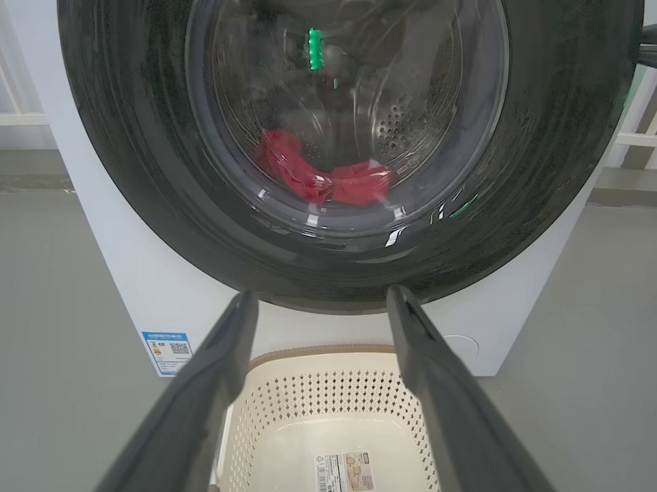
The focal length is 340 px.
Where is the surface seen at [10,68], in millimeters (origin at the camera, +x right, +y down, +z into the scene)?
(-958, -535, 954)

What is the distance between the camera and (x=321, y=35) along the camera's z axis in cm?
34.3

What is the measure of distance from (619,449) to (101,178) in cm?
79.3

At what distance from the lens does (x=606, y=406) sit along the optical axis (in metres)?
0.546

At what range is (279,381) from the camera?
1.587ft

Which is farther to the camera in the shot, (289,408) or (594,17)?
(289,408)

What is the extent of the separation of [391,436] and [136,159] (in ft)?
1.624

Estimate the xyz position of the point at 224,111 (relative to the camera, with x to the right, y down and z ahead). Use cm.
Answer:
(-11.7, -15.1, 37.1)

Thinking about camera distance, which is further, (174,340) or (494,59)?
(174,340)

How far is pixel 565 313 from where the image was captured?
724mm

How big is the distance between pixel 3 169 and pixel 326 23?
1307 mm

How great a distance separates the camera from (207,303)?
0.459 m

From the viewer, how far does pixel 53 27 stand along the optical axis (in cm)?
27.4

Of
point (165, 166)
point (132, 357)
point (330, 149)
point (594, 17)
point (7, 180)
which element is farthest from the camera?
point (7, 180)

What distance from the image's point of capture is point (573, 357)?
62.8 centimetres

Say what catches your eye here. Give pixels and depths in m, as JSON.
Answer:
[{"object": "washing machine door", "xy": [135, 171], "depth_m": 0.318}, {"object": "clothes", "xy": [332, 184], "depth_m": 0.443}]

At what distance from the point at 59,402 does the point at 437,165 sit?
2.181 feet

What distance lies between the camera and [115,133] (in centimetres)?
29.5
